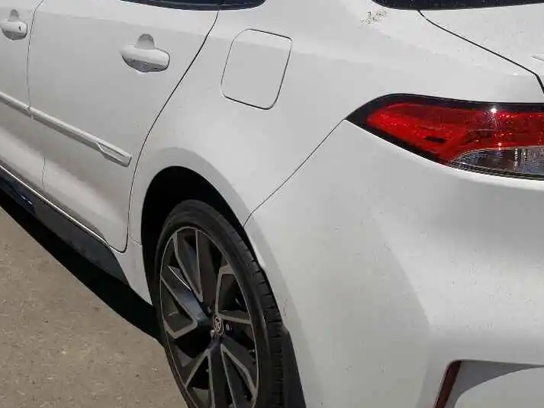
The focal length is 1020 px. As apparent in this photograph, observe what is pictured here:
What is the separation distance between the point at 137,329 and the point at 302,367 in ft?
4.38

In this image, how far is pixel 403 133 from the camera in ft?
7.01

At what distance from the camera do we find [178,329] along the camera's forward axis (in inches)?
120

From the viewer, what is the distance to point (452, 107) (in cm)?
208

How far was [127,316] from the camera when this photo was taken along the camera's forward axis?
379 centimetres

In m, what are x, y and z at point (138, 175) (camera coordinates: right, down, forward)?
(-0.38, -0.09, 3.02)

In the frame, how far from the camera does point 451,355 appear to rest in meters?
2.13

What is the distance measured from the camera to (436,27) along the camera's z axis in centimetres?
224

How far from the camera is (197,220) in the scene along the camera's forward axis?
8.99ft

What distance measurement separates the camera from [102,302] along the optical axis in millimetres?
3908

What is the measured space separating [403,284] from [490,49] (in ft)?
1.74

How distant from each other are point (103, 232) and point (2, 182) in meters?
1.05

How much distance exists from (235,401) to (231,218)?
517mm

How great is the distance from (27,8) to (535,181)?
232 cm

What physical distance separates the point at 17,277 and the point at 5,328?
435mm

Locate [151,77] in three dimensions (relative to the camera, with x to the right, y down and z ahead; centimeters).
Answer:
(-34, -36, 293)

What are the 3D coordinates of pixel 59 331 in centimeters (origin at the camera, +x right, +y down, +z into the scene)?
(-72, 44, 369)

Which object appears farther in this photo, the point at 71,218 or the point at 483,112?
the point at 71,218

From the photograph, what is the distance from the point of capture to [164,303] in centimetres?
310
